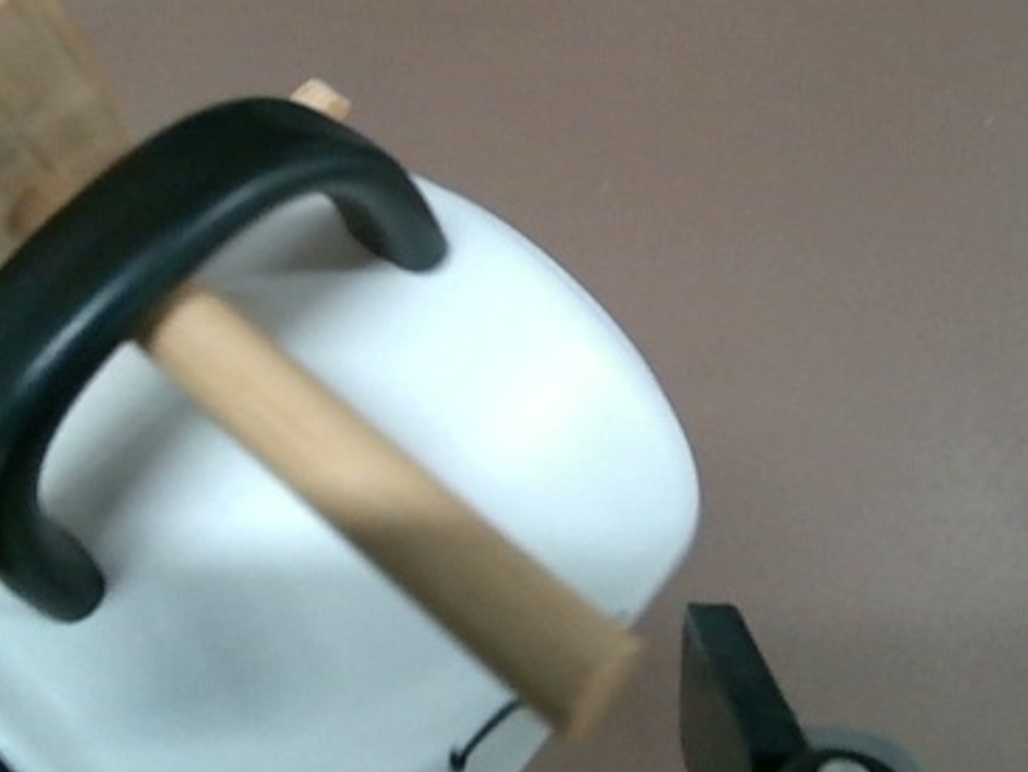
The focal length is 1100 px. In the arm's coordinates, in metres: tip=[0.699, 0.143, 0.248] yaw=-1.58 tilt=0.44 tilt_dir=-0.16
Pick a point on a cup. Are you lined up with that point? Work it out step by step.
Cup: pixel (229, 601)
Spot straight below the gripper: (393, 672)
Gap right in the picture: about -0.018 m
Gap up in the picture: about 0.009 m
Picture right, in the arm's axes = (cos(yaw), sin(yaw)) = (cos(-1.58), sin(-1.58)) = (-0.009, -1.000)
Picture up, in the arm's axes = (-sin(yaw), cos(yaw)) = (1.000, -0.009)
Move = gap right * picture right + gap up * picture up = -0.018 * (-0.009, -1.000) + 0.009 * (1.000, -0.009) = (0.009, 0.018) m
New position = tip + move = (0.699, 0.143) + (0.009, 0.018) = (0.708, 0.161) m
Distance to move = sqrt(0.009^2 + 0.018^2) = 0.02012 m
Lined up (within 0.02 m)? 0.02012 >= 0.02, so no
